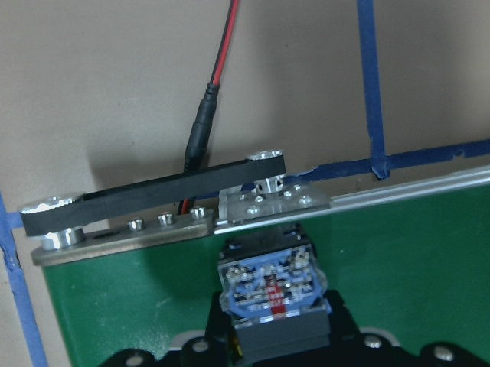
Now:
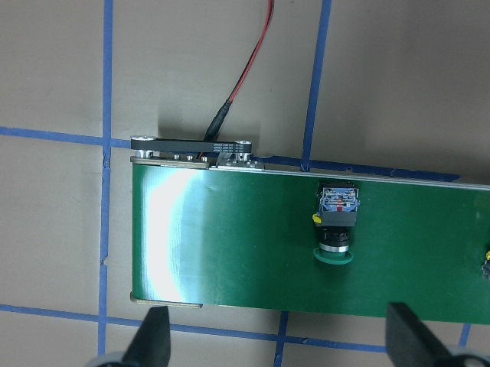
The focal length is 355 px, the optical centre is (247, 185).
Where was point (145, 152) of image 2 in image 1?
[62, 235]
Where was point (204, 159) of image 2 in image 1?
[199, 213]
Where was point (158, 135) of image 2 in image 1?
[94, 185]
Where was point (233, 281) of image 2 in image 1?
out of view
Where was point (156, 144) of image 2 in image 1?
[84, 208]
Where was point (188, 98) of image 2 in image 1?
[135, 99]
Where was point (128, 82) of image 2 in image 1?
[9, 97]
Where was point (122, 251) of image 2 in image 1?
out of view
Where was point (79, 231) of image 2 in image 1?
out of view
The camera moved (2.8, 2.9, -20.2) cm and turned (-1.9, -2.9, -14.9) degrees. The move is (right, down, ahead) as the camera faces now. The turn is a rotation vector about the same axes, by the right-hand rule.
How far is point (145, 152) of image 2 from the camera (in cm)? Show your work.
Same point in image 1: (62, 235)
Lens distortion: small
Without the rotation = (62, 235) rotated by (1.9, 2.9, 14.9) degrees = (80, 177)
Parallax in x = 80 − 145 = -65 px
Pixels from centre = 80 − 247 = -167 px
Depth = (focal length × move right − pixels from centre × move ahead) ÷ parallax = (355 × 2.8 − (-167) × (-20.2)) ÷ (-65) = (994 − 3373.4) ÷ (-65) = -2379.4 ÷ (-65) = 36.6 cm
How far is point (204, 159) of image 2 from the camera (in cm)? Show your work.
Same point in image 1: (199, 213)
Lens distortion: small
Without the rotation = (199, 213) rotated by (1.9, 2.9, 14.9) degrees = (213, 190)
Parallax in y = 190 − 159 = 31 px
Pixels from centre = 190 − 185 = 5 px
Depth = (focal length × move down − pixels from centre × move ahead) ÷ parallax = (355 × 2.9 − 5 × (-20.2)) ÷ 31 = (1029.5 − (-101)) ÷ 31 = 1130.5 ÷ 31 = 36.5 cm
